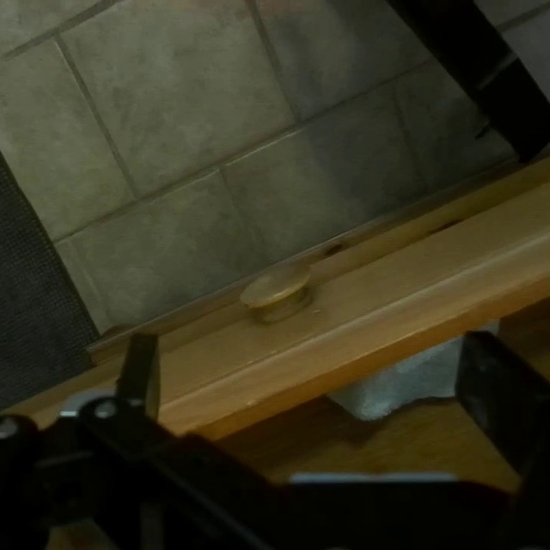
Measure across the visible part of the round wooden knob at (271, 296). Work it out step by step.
Actual size ≈ 3.6 cm
Opposite edges: (247, 307), (307, 282)
Size in pixels = √((307 - 247)² + (307 - 282)²) = 65 px
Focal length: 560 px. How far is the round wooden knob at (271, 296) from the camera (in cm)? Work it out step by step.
Distance = focal length × actual size / size in pixels = 560 × 3.6 / 65 = 31.0 cm
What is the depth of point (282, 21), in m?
0.915
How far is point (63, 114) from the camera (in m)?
1.013
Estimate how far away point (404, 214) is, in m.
0.905
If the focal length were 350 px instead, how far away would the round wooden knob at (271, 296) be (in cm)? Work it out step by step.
Distance = focal length × actual size / size in pixels = 350 × 3.6 / 65 = 19.4 cm
